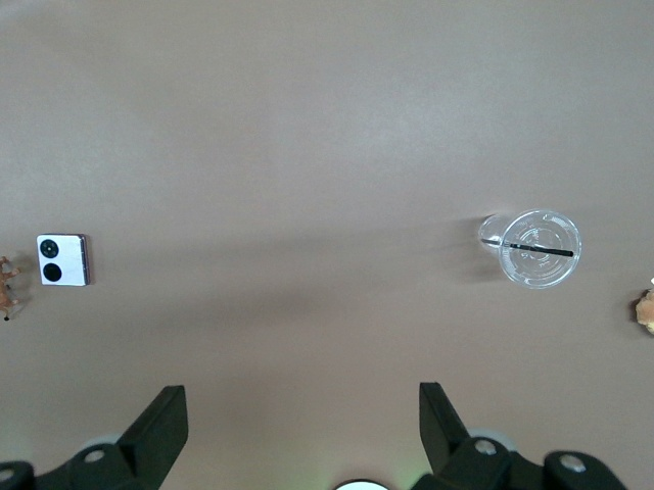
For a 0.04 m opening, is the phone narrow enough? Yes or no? no
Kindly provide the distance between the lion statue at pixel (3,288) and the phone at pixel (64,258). roughly 0.118 m
